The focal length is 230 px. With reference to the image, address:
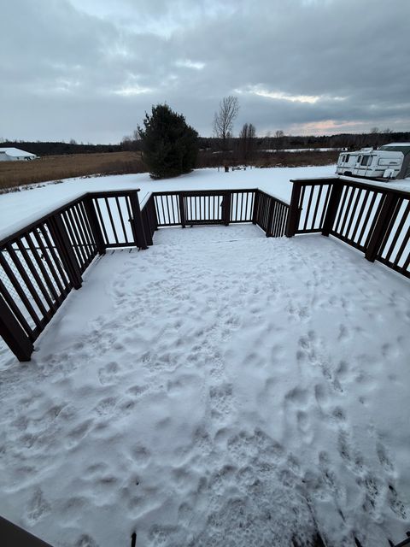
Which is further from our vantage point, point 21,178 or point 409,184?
point 21,178

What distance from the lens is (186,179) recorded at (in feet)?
53.1

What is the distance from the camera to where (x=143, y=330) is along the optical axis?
232 centimetres

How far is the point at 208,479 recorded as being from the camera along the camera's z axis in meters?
1.32

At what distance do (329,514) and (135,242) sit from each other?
3.95 meters

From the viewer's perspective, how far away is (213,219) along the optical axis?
691cm

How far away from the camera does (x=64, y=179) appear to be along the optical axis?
69.0ft

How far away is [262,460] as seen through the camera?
4.57ft

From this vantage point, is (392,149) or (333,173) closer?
(392,149)

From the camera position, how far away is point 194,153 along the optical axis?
18.0 metres

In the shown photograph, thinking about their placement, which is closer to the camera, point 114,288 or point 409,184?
point 114,288

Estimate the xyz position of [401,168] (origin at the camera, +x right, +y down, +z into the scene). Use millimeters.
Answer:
(10073, -5353, 11633)

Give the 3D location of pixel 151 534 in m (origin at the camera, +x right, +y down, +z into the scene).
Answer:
(-0.27, 1.33, 1.16)

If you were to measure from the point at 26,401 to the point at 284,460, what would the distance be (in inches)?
74.6

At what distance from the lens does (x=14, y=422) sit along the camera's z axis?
161cm

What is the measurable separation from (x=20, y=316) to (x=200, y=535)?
201 centimetres

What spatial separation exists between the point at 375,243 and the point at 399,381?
208 centimetres

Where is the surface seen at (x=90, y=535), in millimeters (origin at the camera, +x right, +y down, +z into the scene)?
(-579, 1320, 1146)

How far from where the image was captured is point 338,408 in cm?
162

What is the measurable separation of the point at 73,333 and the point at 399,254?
392cm

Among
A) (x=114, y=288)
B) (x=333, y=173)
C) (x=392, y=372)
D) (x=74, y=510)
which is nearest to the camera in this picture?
(x=74, y=510)

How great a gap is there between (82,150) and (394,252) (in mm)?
73919

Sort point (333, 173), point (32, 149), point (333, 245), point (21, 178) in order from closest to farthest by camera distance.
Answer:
point (333, 245) → point (333, 173) → point (21, 178) → point (32, 149)
